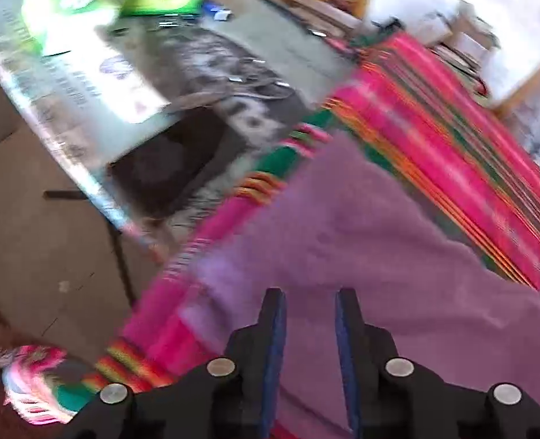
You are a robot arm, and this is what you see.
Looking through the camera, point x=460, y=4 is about 104.2 centimetres away.
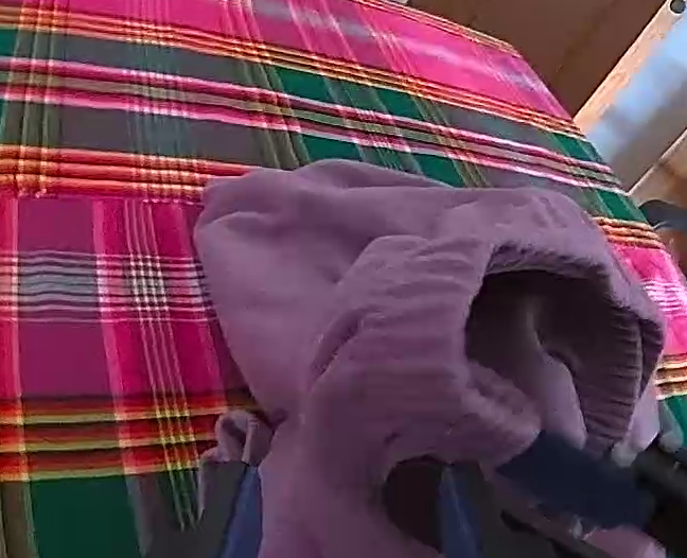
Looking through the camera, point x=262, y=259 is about 25.7 centimetres away.
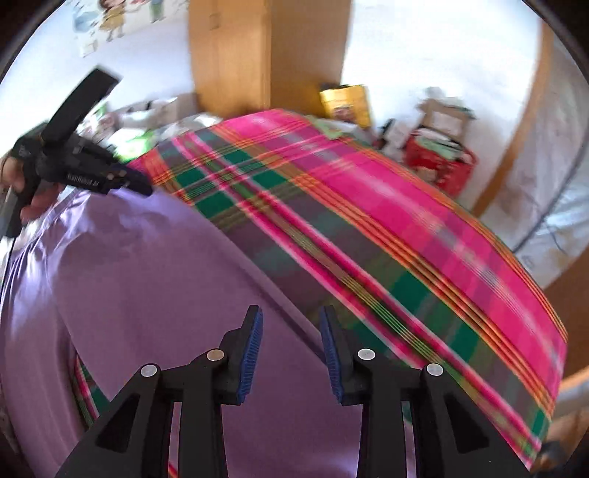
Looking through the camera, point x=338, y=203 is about 25.1 centimetres away.
